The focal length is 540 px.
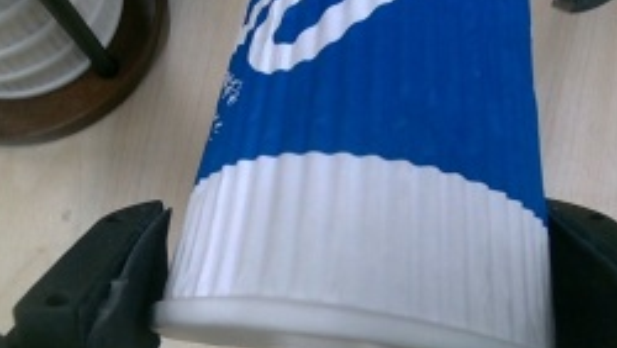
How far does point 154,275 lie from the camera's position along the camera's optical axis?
8.3 centimetres

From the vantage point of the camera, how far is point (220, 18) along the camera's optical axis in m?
0.21

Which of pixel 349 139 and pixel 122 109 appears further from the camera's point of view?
pixel 122 109

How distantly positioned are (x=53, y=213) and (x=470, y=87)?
6.61 inches

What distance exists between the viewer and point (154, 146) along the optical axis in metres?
0.20

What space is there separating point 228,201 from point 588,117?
0.631 ft

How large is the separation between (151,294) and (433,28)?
0.06 meters

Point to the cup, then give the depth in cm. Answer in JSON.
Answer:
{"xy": [378, 151], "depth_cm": 6.4}

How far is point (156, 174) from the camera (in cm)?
19.8

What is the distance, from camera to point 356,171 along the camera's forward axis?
2.47 inches

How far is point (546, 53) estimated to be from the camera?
220mm

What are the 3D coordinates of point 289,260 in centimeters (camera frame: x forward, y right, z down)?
(6.0, -0.2, 1.0)

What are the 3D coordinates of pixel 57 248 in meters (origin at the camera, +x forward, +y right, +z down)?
(0.189, -0.090, 0.027)

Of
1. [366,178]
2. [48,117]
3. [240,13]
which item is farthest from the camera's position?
[240,13]

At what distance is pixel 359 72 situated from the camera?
0.223ft

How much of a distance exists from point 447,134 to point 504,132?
0.01 m

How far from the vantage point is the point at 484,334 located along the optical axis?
0.196 ft

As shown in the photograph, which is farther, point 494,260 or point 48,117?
point 48,117
